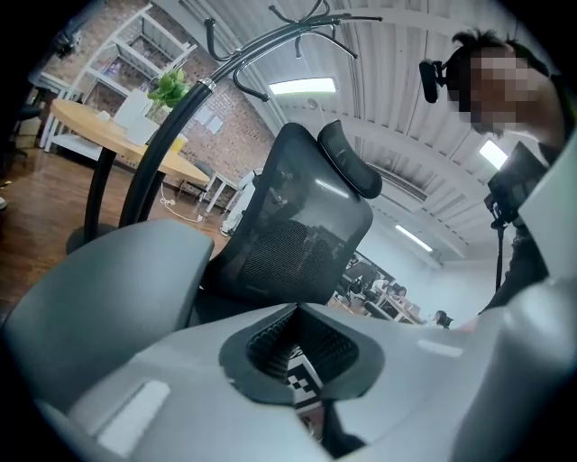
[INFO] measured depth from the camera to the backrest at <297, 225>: 376 millimeters
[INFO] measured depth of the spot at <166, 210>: 1366 millimeters
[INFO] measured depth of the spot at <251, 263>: 333 millimeters
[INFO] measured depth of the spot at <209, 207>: 2229 millimeters
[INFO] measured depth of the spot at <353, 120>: 1756 millimeters
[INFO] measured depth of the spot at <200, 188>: 1992 millimeters
